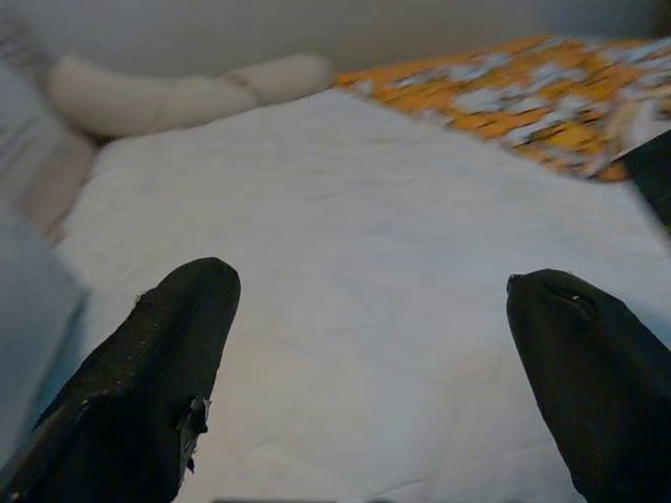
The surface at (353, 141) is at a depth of 87.3 cm.
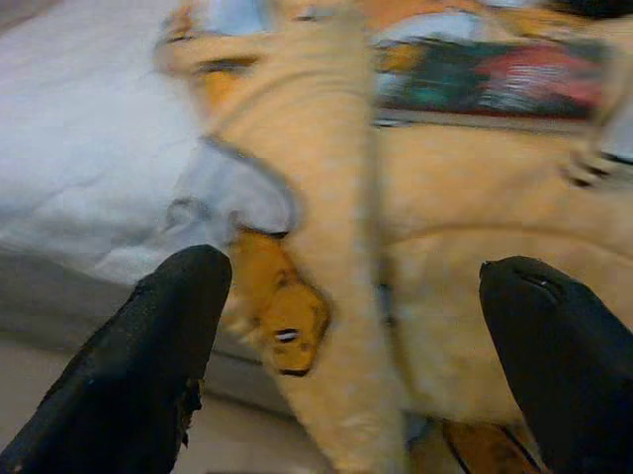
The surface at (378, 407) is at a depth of 32.6 cm.
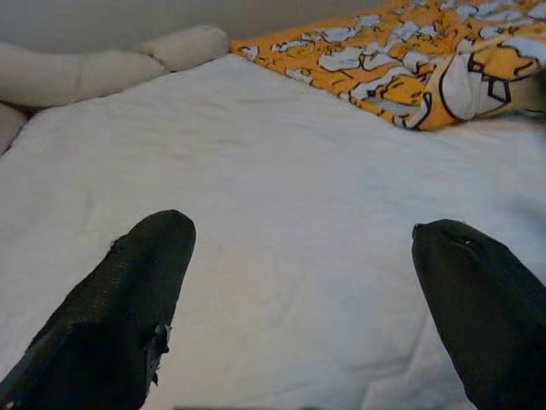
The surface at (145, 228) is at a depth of 8.6 cm.
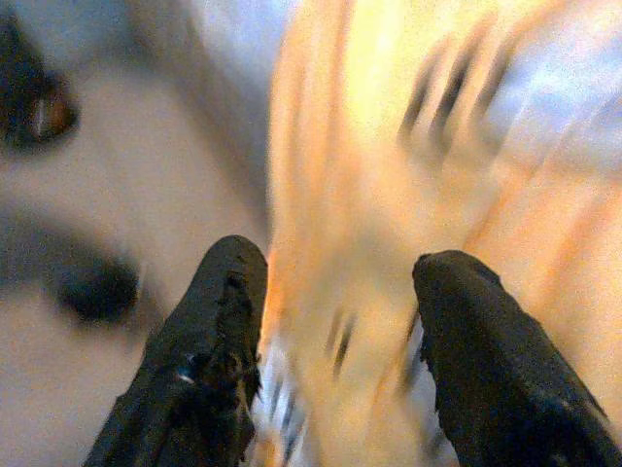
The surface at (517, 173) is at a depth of 14.8 cm.
